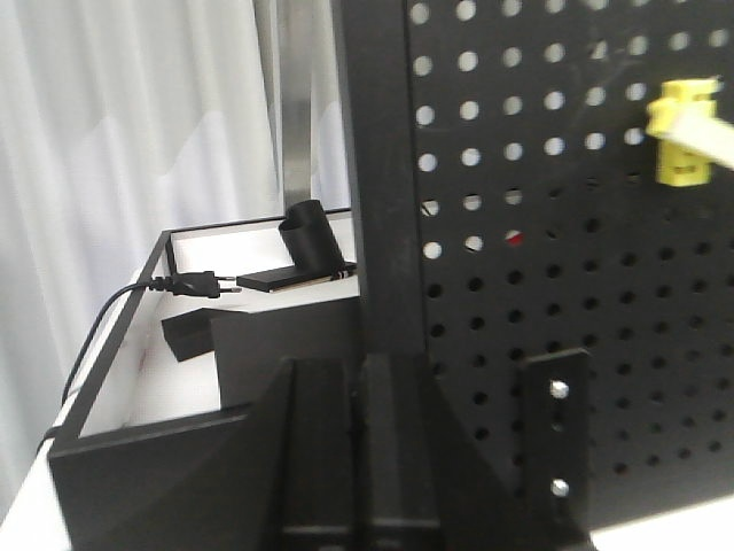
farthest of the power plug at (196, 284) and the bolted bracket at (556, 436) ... power plug
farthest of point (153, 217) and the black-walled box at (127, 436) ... point (153, 217)
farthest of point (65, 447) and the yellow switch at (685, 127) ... point (65, 447)
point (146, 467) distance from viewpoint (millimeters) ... 236
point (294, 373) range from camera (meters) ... 0.102
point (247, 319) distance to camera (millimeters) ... 262
